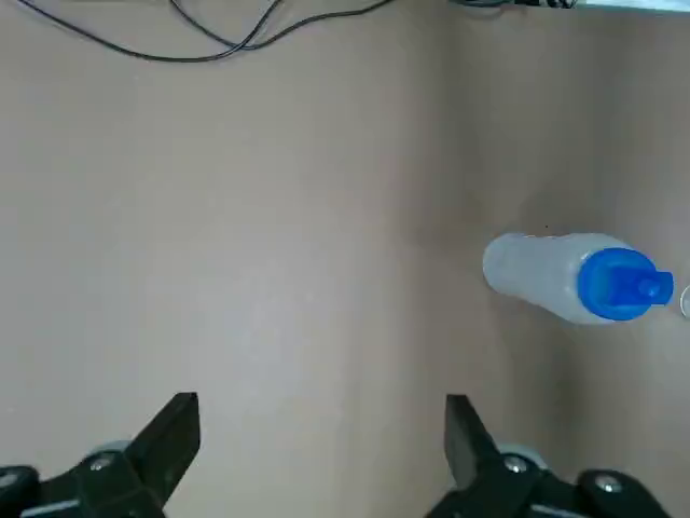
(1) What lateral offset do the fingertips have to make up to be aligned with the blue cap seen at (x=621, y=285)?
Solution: Right by 232mm.
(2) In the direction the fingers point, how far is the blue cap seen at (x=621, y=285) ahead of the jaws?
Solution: 194mm.
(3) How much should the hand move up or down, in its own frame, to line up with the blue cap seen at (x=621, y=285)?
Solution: Up by 10mm.
